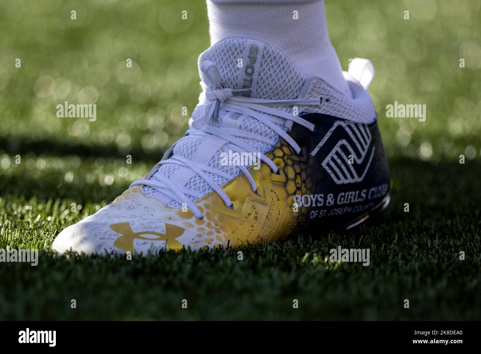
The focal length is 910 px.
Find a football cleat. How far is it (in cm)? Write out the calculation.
Position in the image: (251, 160)
Endpoints: (54, 249), (372, 107)
Apparent span = sqrt((372 - 54)**2 + (249 - 107)**2) = 348 px
Physical span ~ 30.0 cm
Distance from the camera = focal length * physical span / apparent span = 910 * 30.0 / 348 = 78.4 cm
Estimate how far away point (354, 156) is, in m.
0.820
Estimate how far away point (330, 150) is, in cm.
80.3
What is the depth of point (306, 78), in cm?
79.5
